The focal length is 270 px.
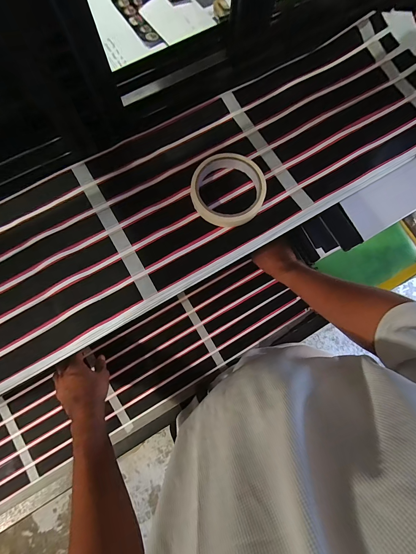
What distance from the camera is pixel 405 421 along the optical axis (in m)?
0.203

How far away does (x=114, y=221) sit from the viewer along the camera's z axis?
34.1 cm

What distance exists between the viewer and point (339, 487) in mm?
196

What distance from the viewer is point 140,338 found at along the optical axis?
618mm

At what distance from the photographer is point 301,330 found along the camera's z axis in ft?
2.027

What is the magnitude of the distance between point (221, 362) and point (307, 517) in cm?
43.3

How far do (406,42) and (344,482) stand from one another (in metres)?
0.568

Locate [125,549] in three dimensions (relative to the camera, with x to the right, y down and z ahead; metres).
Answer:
(-0.108, 0.356, 0.349)

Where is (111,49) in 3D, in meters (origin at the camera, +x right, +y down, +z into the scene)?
(-0.146, -0.346, 0.407)

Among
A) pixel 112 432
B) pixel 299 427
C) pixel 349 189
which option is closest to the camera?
pixel 299 427

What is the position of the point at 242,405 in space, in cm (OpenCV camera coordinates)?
(4.2, 15.5, 32.3)

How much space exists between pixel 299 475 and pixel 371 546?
56mm

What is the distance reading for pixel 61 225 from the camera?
346 mm

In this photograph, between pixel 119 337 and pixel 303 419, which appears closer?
pixel 303 419

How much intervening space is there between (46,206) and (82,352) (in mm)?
354

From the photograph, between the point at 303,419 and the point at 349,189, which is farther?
the point at 349,189

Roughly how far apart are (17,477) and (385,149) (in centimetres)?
91.4

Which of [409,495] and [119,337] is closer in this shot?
[409,495]

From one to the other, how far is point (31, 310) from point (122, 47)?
0.411 metres

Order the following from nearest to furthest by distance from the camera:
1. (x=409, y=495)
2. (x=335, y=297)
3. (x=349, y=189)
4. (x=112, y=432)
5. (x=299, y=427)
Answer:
(x=409, y=495)
(x=299, y=427)
(x=349, y=189)
(x=335, y=297)
(x=112, y=432)

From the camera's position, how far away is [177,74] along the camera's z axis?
363 mm

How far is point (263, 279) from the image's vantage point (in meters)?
0.586

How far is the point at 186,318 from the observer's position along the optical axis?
622 millimetres
